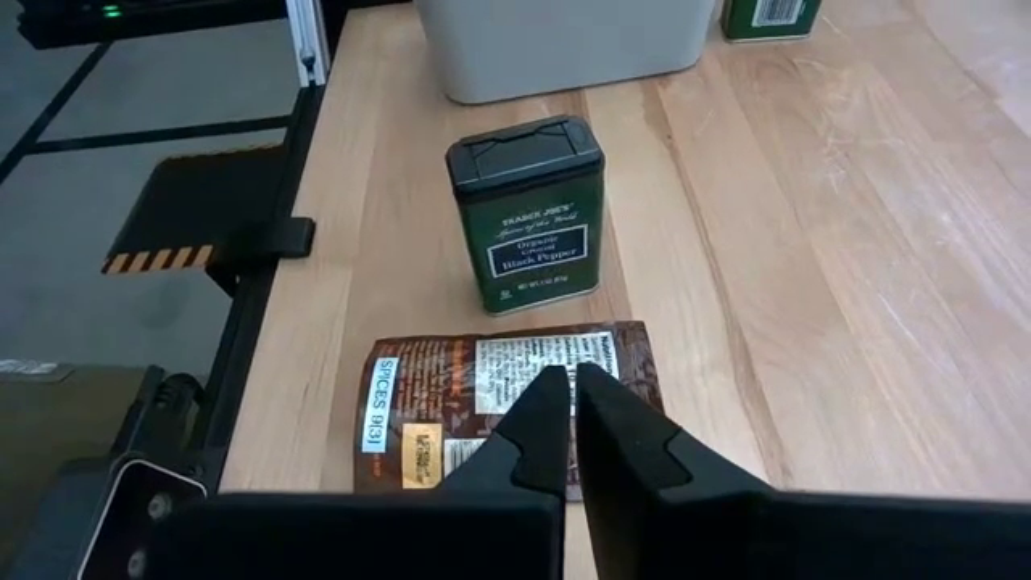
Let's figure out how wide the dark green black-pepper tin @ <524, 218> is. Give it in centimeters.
Best guess: 5.7 cm.
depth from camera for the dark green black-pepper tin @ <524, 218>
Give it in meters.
It's 0.205 m away.
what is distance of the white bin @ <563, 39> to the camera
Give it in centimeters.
The depth is 31.2 cm.
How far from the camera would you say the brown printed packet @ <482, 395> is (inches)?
That's 8.4 in.
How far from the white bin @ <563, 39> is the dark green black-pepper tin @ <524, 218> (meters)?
Approximately 0.165 m.
